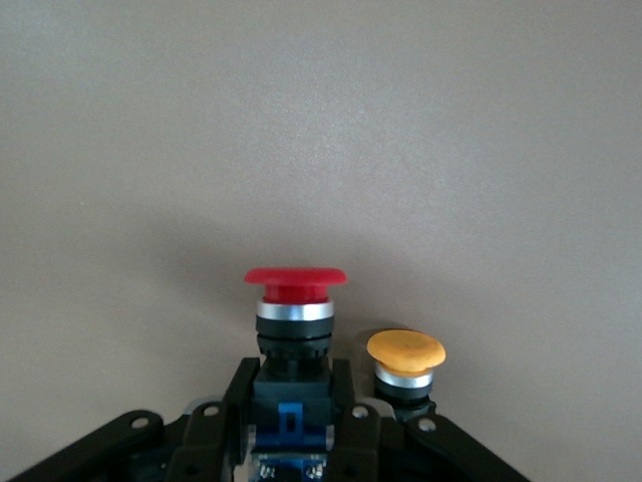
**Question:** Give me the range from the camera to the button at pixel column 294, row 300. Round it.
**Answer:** 6 inches

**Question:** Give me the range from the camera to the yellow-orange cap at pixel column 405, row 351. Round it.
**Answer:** 7 inches

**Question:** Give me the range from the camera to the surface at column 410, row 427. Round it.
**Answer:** 4 inches

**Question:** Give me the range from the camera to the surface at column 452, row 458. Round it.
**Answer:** 4 inches

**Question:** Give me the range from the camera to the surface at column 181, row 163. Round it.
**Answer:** 8 inches

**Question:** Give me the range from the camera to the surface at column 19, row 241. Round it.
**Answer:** 9 inches

